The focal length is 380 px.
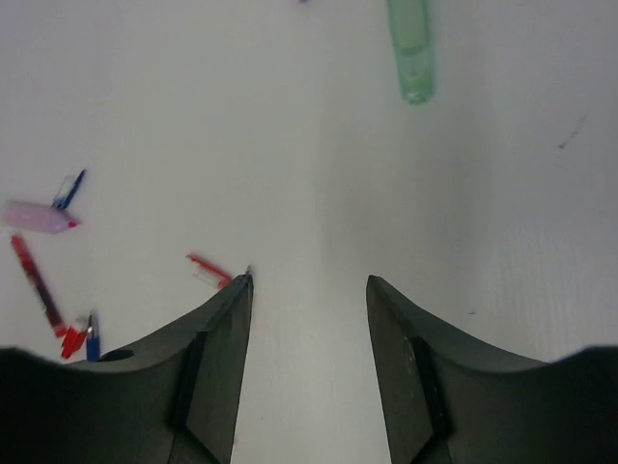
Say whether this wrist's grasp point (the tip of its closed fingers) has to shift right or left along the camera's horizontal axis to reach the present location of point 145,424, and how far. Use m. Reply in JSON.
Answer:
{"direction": "left", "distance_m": 0.024}

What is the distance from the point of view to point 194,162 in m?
0.309

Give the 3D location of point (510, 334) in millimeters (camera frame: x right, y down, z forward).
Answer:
(131, 65, 248)

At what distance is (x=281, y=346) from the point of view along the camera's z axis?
29.3cm

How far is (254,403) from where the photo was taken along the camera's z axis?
301 millimetres

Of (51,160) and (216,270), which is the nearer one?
(216,270)

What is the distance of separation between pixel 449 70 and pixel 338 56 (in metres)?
0.078

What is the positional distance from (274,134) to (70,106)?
8.10 inches

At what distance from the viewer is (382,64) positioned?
0.868 feet

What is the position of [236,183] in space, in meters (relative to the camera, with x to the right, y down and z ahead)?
(-0.061, -0.042, 0.299)

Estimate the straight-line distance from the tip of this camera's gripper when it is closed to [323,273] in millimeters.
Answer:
134

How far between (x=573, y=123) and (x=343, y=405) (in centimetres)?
24.6

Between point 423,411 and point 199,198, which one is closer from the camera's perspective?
point 423,411

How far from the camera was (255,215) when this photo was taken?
29.5 cm

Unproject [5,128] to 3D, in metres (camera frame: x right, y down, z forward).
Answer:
(-0.302, -0.106, 0.367)

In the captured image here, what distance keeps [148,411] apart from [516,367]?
2.37 inches

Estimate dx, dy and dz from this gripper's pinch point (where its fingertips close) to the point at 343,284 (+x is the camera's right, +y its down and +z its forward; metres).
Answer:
(0.024, 0.016, 0.129)

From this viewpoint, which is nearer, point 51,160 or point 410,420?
point 410,420

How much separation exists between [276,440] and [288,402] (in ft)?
0.110

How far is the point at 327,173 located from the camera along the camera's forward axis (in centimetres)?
27.8

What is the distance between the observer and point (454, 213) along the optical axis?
25.5 cm

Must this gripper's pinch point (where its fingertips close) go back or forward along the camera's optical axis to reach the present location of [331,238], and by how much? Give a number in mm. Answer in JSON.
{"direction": "forward", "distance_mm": 130}

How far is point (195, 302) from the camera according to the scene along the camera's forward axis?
1.028ft

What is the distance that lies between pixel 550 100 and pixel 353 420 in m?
0.257

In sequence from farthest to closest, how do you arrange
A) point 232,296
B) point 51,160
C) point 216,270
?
point 51,160 → point 216,270 → point 232,296

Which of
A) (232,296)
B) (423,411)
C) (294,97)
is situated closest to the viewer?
(423,411)

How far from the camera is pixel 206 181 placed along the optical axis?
0.307 metres
